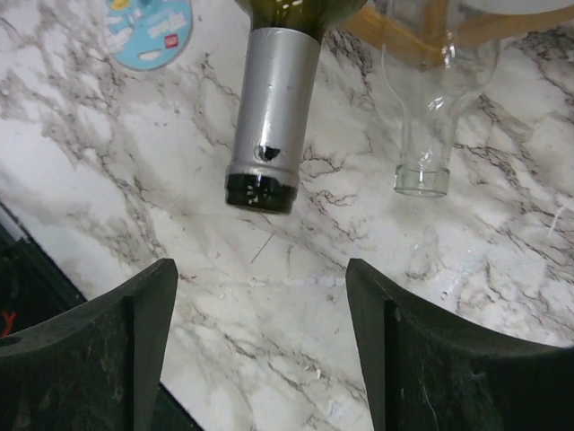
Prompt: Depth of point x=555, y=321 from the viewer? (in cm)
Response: Around 27.8 cm.

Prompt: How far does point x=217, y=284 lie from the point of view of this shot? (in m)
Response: Around 0.311 m.

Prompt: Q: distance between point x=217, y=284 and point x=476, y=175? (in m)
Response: Around 0.215 m.

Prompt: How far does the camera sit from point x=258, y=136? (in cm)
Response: Around 14.4 cm.

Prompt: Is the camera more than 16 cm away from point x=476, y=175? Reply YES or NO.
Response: YES.

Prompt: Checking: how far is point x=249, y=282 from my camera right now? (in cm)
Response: Around 30.7 cm.

